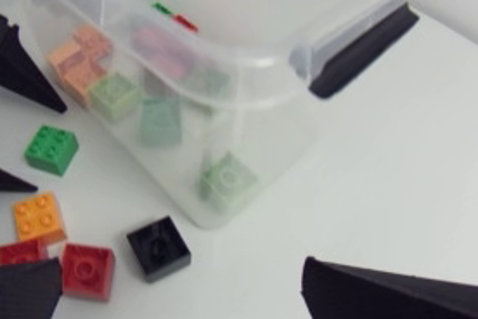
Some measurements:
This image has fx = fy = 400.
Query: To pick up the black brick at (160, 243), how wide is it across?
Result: Just about 1.3 inches.
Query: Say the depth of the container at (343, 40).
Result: Estimated at 5.6 inches.
